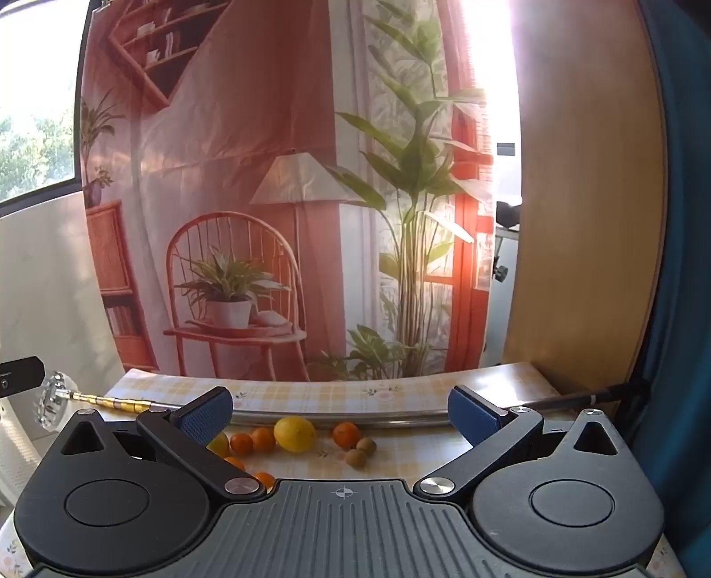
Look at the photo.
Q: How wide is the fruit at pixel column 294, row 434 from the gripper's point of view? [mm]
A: about 60 mm
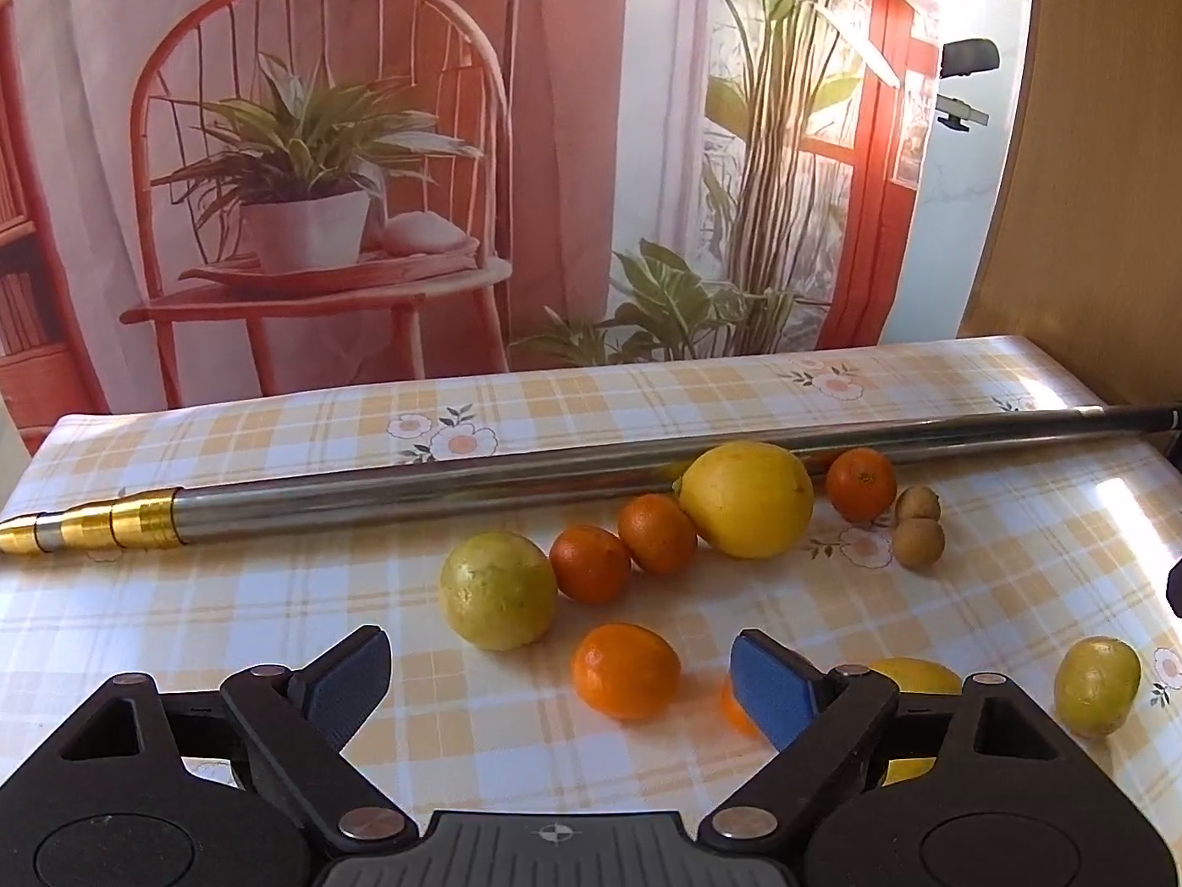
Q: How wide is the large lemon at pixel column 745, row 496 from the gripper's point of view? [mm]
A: about 56 mm
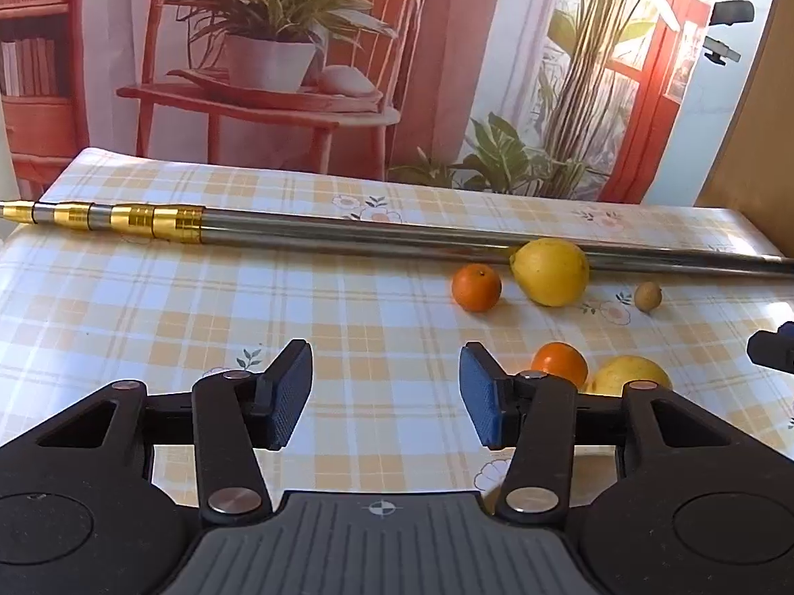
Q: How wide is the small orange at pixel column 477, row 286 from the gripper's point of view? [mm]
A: about 38 mm
